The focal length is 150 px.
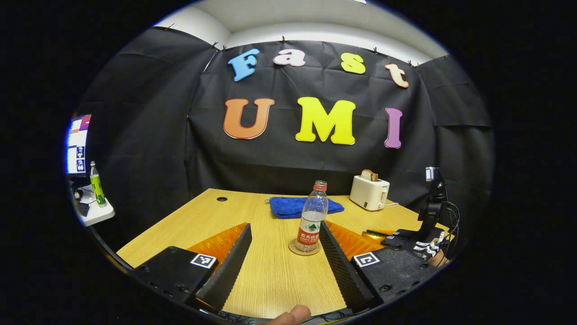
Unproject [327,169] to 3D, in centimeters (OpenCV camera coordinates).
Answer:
(21.6, 3.5, 75.6)

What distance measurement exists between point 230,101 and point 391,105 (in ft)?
3.396

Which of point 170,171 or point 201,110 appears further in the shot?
point 201,110

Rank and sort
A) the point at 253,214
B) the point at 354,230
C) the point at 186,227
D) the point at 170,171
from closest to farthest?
the point at 186,227
the point at 354,230
the point at 253,214
the point at 170,171

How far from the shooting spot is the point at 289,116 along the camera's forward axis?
0.760 m

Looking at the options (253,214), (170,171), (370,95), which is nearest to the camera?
(253,214)

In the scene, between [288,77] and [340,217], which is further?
[288,77]

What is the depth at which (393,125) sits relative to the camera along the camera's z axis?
2.249 feet

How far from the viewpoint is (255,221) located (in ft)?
1.481

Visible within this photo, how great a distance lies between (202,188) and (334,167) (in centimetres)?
80.2

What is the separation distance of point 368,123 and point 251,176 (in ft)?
2.521

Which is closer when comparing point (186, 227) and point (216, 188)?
point (186, 227)

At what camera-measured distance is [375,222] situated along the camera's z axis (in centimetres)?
45.3

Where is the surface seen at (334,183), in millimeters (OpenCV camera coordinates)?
(264, 121, 775)

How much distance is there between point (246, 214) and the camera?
49.6 centimetres

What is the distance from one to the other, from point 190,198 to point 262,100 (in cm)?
82.8

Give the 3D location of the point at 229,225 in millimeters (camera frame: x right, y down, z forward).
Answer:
(-189, 225, 398)

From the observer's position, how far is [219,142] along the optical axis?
29.02 inches

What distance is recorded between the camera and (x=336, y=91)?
2.394 ft

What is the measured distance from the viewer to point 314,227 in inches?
11.17

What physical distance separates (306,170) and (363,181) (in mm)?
307

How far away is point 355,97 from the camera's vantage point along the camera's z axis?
2.359 ft

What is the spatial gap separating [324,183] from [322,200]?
1.73 inches
